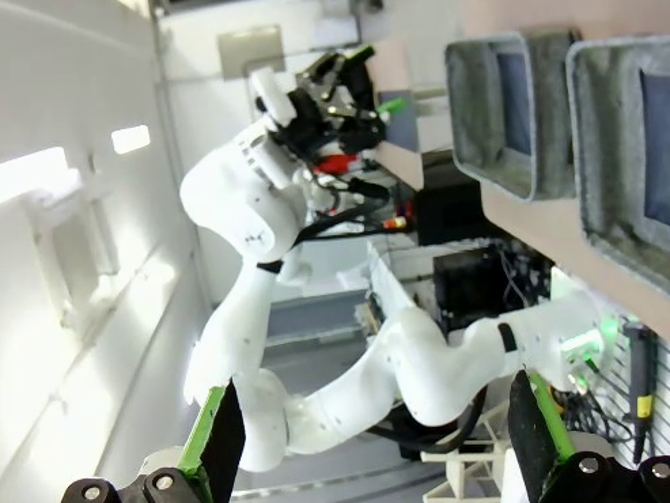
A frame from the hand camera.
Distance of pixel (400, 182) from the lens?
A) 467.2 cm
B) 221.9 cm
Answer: B) 221.9 cm
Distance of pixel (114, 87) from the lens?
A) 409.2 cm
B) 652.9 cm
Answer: A) 409.2 cm
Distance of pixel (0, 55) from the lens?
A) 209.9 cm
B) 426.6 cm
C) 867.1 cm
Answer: A) 209.9 cm
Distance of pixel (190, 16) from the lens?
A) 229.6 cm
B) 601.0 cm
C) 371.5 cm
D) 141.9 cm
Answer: B) 601.0 cm
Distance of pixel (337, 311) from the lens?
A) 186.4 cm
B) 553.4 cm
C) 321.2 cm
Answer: B) 553.4 cm
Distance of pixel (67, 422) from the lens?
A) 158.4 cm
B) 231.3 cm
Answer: B) 231.3 cm
